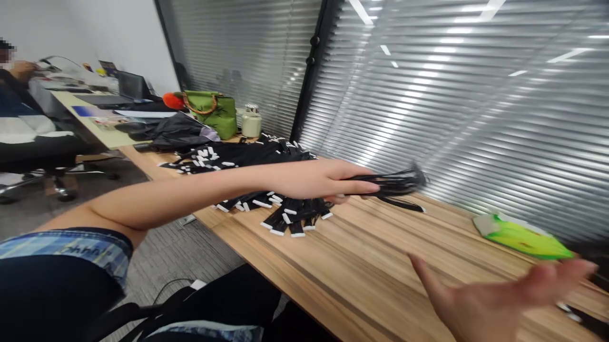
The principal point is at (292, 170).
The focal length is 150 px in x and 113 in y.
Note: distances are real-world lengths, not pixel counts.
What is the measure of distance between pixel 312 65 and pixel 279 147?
0.42 meters

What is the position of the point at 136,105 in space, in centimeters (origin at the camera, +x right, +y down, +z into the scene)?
(-96.0, -52.7, 92.0)

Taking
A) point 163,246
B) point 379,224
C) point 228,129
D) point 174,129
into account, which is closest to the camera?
point 379,224

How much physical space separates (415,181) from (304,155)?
0.43 meters

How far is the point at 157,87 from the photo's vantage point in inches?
49.20

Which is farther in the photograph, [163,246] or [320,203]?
[163,246]

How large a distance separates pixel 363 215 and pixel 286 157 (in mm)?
337

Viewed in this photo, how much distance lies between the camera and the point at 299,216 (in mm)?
380

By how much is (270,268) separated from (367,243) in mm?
231

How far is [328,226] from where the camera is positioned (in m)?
0.38

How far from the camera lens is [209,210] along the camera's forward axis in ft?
1.20

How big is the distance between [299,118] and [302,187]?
25.74 inches

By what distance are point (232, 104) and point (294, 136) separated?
333mm

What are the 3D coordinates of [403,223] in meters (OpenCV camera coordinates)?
(0.319, 0.205, 0.431)

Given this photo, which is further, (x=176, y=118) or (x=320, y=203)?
(x=176, y=118)

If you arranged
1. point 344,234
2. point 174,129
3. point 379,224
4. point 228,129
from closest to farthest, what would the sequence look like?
1. point 344,234
2. point 379,224
3. point 174,129
4. point 228,129

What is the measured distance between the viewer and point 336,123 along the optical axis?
349.1 centimetres

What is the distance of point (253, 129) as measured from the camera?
0.79 metres

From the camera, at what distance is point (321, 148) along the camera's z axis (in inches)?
118.87

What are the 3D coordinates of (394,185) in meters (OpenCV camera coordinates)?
(0.116, 0.023, 0.170)

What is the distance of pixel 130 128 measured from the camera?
2.060 feet

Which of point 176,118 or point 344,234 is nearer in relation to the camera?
point 344,234

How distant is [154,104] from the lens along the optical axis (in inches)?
37.67
